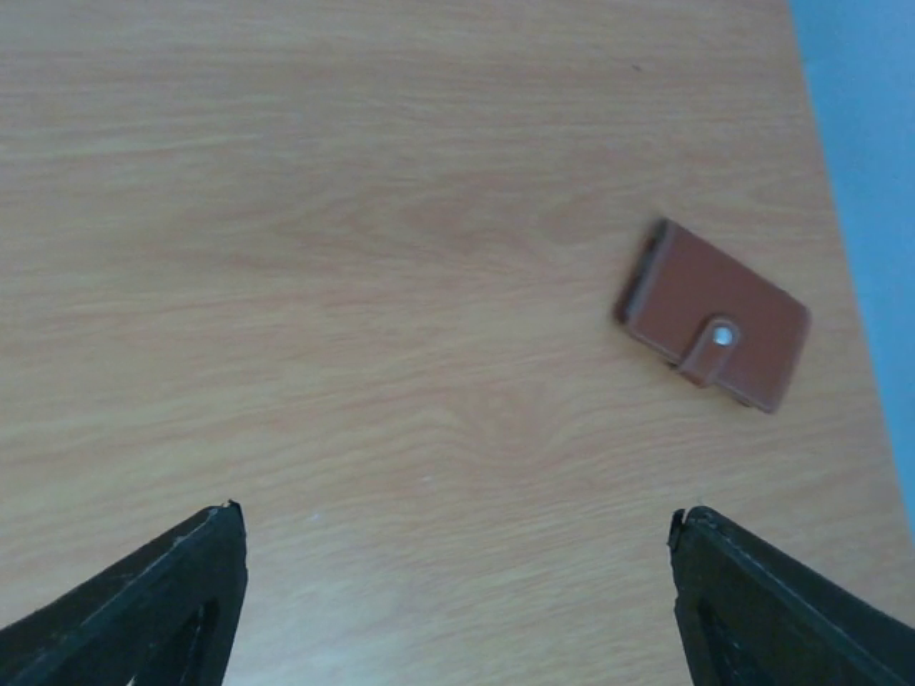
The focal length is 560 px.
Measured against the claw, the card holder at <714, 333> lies right.
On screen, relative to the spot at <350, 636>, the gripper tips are higher.
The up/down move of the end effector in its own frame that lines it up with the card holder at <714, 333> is 0.061 meters down.
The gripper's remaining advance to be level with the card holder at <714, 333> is 0.212 meters.
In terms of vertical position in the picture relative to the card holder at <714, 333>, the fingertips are further down.
